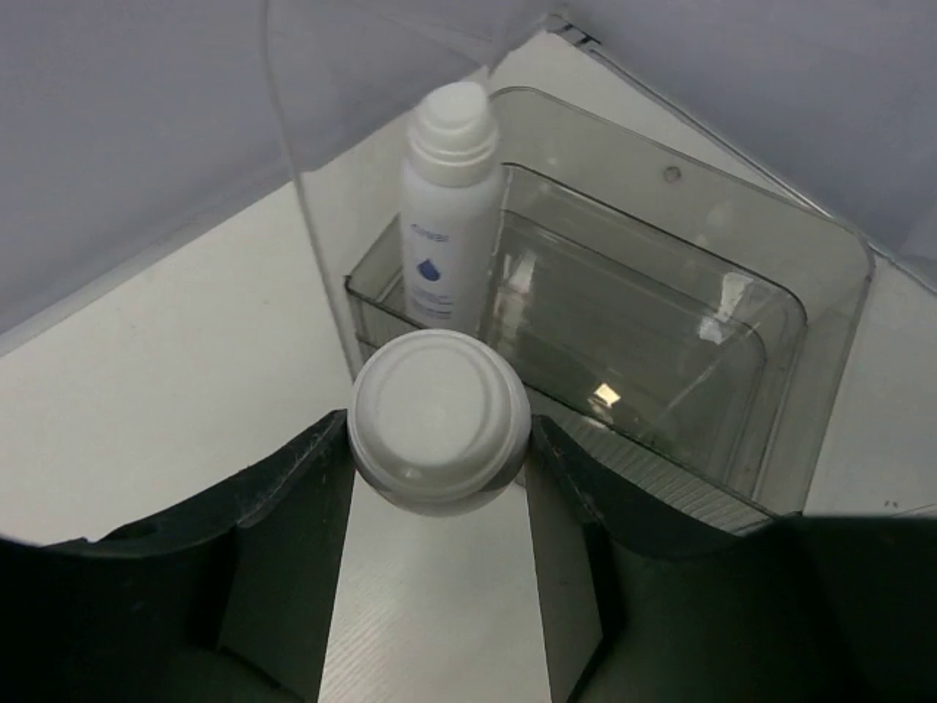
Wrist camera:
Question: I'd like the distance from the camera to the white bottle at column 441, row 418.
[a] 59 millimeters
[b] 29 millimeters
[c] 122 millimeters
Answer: c

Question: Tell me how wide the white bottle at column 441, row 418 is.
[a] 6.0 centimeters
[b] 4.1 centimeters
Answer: b

